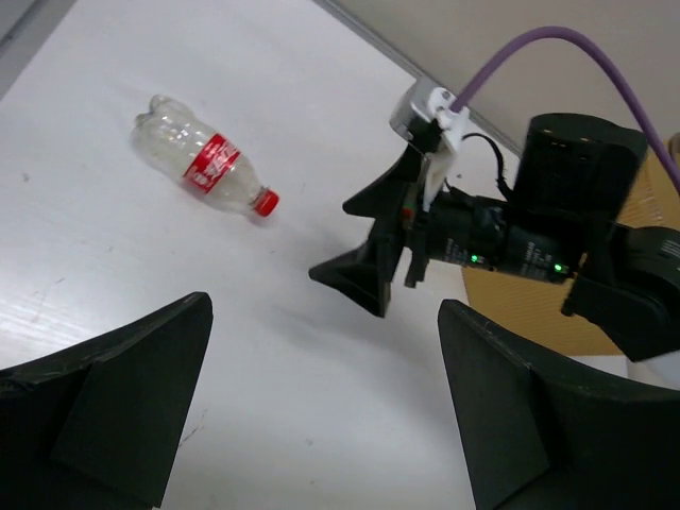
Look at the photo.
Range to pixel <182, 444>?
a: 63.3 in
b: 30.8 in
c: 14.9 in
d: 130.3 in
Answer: c
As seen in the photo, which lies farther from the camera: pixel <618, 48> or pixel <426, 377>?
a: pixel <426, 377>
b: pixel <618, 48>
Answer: b
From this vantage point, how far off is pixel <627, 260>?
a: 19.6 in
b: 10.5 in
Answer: b
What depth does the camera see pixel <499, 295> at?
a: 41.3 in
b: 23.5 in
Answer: b
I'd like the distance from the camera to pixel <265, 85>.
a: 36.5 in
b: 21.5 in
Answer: b
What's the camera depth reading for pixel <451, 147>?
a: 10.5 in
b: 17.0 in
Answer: a
